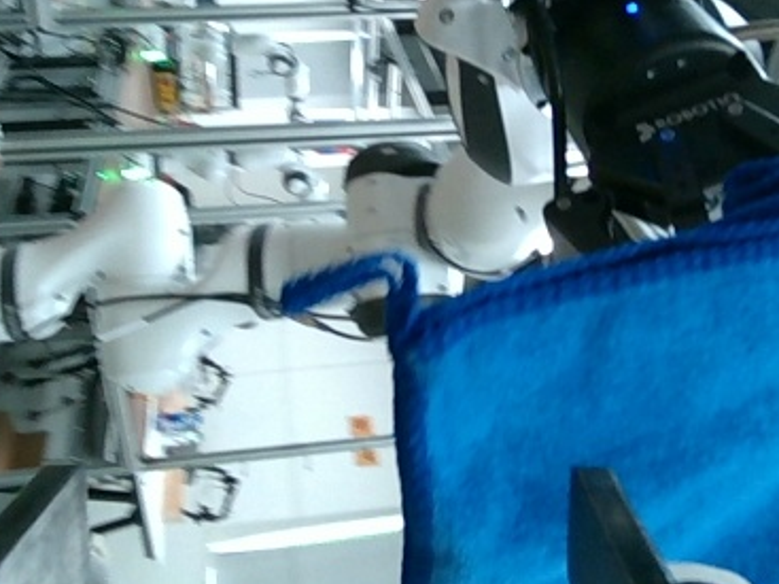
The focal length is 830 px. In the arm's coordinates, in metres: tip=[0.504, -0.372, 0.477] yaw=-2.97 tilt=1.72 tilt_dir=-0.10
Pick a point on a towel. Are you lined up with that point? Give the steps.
Towel: pixel (699, 364)
Going straight down, the gripper lands at: (330, 515)
Offset right in the image ≈ -0.009 m (measured parallel to the ground, though from here the point appears right of the landing spot)
Offset up in the image ≈ -0.020 m (measured parallel to the ground, though from here the point appears above the landing spot)
Image right, in the arm's axes = (cos(yaw), sin(yaw)) = (cos(-2.97), sin(-2.97)) = (-0.985, -0.171)
Image up, in the arm's axes = (-sin(yaw), cos(yaw)) = (0.171, -0.985)
Move = offset right * image right + offset up * image up = -0.009 * (-0.985, -0.171) + (-0.020) * (0.171, -0.985) = (0.005, 0.021) m
New position = tip + move = (0.504, -0.372) + (0.005, 0.021) = (0.509, -0.351) m
Distance to move = sqrt(0.005^2 + 0.021^2) = 0.022 m
Lined up (within 0.02 m)? 0.022 >= 0.02, so no
